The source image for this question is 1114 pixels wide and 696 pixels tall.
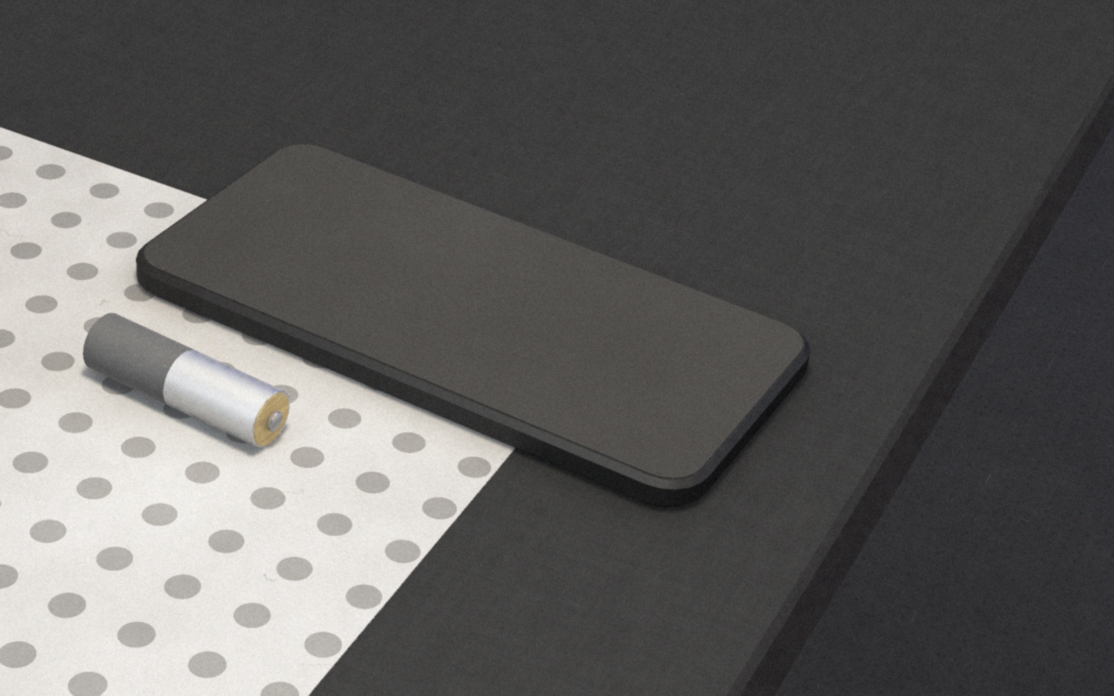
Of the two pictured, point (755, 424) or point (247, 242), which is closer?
point (755, 424)

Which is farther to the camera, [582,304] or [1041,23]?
[1041,23]

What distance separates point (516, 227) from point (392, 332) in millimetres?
59

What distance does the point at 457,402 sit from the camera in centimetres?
52.8

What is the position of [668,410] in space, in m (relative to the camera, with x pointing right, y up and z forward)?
(0.026, -0.015, 0.530)

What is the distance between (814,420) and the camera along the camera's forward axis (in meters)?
0.55

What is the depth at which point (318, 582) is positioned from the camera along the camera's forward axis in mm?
483

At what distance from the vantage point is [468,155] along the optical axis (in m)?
0.63

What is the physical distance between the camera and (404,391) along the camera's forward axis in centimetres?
53.4

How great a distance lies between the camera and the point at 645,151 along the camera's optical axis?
643 mm

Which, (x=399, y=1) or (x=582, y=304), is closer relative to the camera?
(x=582, y=304)

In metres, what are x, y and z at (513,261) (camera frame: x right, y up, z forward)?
(-0.011, 0.022, 0.575)

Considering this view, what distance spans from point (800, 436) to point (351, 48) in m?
0.21

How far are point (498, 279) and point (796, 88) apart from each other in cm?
15.5

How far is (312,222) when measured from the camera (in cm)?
58.2

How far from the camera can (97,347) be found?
526mm

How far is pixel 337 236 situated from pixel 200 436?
0.08 m
